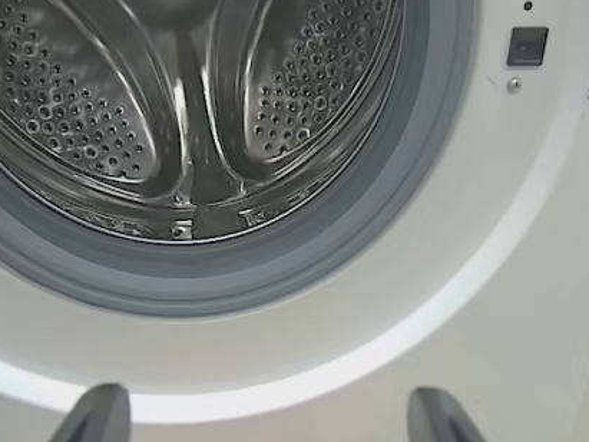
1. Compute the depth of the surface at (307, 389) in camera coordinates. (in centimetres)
47.5 cm.
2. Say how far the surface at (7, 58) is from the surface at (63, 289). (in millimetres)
382 mm.
